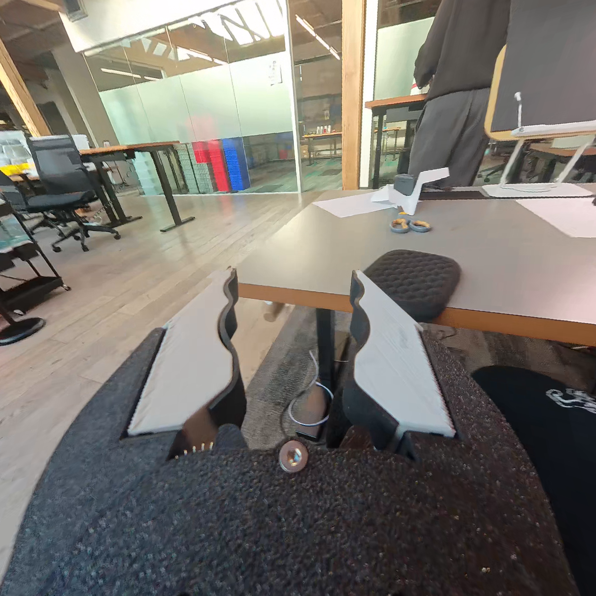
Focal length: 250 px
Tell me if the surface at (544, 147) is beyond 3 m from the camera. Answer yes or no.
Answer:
No
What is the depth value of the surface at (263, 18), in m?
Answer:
3.36 m
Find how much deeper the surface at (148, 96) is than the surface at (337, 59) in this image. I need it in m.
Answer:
0.87 m
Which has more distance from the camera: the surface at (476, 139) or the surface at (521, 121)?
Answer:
The surface at (476, 139)
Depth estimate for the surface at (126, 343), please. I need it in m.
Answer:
1.38 m
